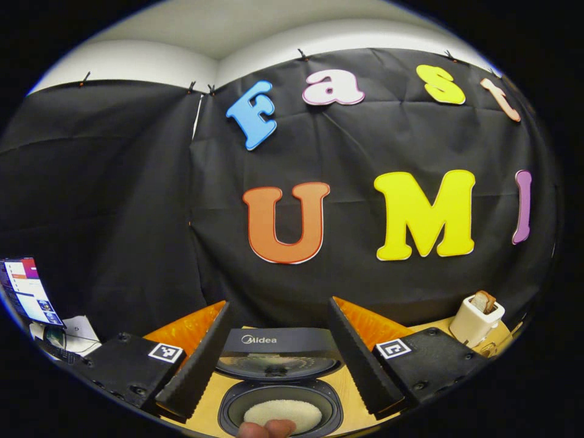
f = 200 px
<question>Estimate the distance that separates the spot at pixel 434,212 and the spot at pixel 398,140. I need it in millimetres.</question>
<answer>Approximately 252 mm.</answer>
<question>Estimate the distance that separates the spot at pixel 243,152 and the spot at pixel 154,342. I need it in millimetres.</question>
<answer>Approximately 748 mm.</answer>
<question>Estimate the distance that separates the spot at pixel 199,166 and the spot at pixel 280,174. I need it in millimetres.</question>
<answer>Approximately 392 mm.</answer>
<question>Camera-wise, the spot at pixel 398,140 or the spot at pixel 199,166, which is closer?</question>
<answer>The spot at pixel 398,140 is in front.</answer>
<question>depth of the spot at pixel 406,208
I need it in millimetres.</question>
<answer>It's 463 mm away.</answer>
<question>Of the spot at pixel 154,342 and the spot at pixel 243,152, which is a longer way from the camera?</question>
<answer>The spot at pixel 243,152 is the farther one.</answer>
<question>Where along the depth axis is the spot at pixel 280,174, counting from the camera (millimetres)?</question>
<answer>Looks like 631 mm.</answer>
